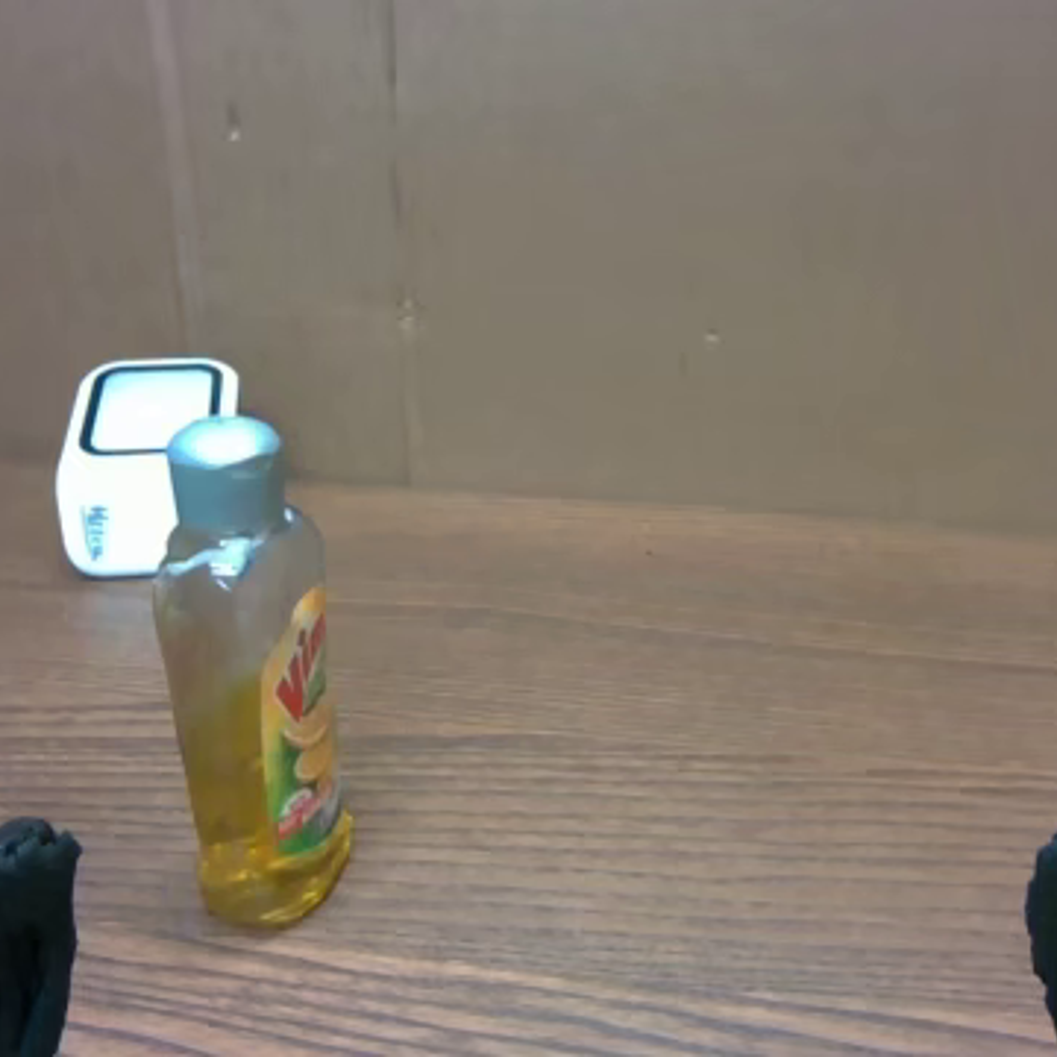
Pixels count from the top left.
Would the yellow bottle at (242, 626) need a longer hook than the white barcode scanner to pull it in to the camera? No.
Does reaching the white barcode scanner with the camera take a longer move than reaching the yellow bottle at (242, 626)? Yes.
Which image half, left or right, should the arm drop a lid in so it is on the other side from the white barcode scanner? Right.
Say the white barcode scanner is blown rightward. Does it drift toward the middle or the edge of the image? The middle.
